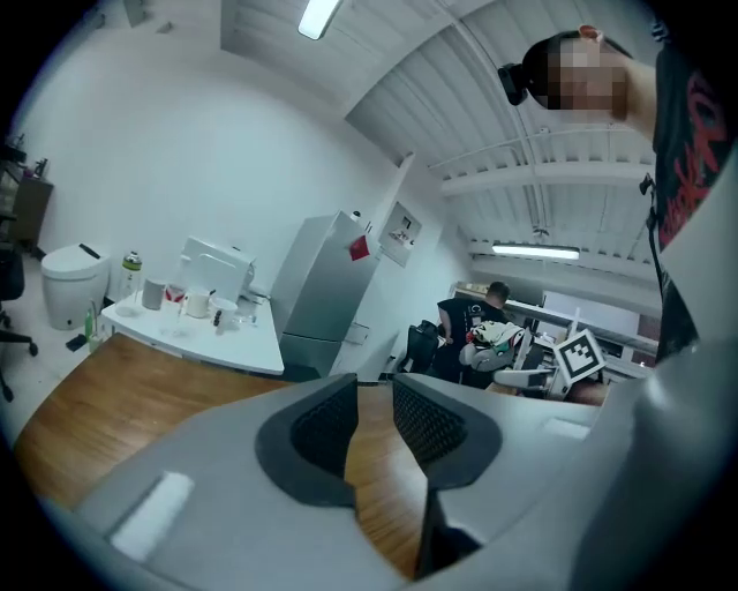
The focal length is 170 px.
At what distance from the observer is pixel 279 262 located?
4.598ft

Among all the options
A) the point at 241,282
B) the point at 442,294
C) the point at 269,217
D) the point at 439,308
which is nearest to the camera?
the point at 241,282

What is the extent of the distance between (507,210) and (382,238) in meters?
1.986

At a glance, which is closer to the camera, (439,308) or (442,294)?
(439,308)

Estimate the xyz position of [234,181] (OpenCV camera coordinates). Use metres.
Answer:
(-1.088, -0.904, 1.045)

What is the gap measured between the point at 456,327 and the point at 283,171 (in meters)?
2.041

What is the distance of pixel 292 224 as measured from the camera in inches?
54.90

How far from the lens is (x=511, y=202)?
182.4 cm

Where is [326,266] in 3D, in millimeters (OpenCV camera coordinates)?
(-271, -176, 1069)

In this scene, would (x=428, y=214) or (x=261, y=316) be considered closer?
(x=261, y=316)

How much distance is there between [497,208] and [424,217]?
47.14 inches

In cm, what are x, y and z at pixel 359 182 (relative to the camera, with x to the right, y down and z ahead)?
(-11.5, -117.7, 165.9)

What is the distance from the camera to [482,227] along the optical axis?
8.892 ft

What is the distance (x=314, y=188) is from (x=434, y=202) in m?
1.607

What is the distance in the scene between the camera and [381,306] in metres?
1.957

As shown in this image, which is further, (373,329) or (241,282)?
(373,329)

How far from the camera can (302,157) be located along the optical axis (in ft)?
4.242

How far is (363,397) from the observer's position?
0.621 m

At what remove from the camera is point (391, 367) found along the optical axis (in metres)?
2.362

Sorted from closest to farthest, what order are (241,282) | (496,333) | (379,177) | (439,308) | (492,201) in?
(241,282)
(496,333)
(439,308)
(379,177)
(492,201)

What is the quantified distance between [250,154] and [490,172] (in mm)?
2468

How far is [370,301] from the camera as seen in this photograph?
6.071ft

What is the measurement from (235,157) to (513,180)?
264.6 cm
